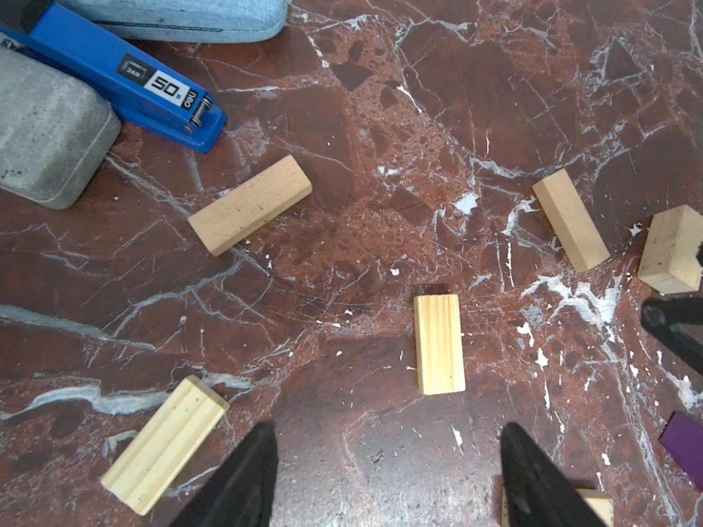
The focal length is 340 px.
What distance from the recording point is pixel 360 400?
23.2 cm

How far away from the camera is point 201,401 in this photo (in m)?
0.213

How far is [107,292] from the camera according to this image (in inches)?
9.05

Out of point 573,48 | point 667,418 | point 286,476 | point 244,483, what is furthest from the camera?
point 573,48

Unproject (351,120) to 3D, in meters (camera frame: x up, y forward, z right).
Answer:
(0.103, 0.262, 0.002)

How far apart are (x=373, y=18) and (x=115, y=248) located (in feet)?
0.812

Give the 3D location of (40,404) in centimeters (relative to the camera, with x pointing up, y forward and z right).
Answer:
(-7.3, 21.9, -17.1)

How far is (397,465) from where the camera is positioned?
228 mm

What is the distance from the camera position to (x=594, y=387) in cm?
24.8

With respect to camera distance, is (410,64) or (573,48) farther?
(573,48)

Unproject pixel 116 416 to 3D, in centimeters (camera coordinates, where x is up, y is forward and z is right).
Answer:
(-8.2, 22.1, -13.3)

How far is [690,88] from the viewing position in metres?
0.304

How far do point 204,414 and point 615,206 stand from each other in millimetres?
344

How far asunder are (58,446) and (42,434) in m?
0.010

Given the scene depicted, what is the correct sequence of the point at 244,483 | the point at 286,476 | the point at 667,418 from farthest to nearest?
the point at 667,418 → the point at 286,476 → the point at 244,483

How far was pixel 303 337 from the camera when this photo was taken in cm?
23.5

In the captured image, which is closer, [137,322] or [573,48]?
[137,322]

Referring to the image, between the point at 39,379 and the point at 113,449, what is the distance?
0.056 meters

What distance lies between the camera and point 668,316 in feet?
0.483

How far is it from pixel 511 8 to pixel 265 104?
239 mm

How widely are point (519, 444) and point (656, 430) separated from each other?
0.272 meters

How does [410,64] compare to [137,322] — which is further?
[410,64]

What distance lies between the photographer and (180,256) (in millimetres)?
237
